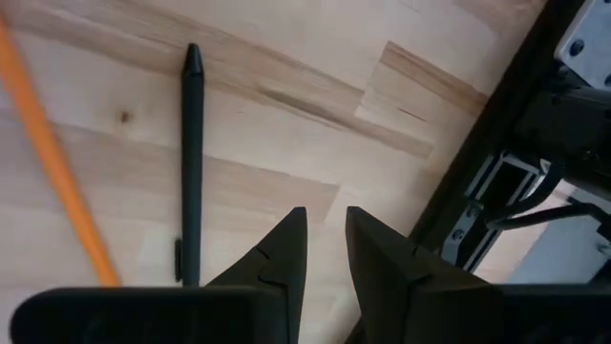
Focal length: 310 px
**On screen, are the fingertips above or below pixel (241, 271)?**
above

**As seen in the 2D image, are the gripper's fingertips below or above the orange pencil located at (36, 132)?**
below

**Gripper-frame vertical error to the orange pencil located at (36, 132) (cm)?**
2.6 up

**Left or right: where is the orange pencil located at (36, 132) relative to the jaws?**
left

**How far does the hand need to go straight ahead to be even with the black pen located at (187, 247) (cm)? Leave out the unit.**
4.7

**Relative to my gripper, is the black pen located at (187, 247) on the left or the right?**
left

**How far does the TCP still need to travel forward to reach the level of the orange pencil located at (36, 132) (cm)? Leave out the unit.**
2.5

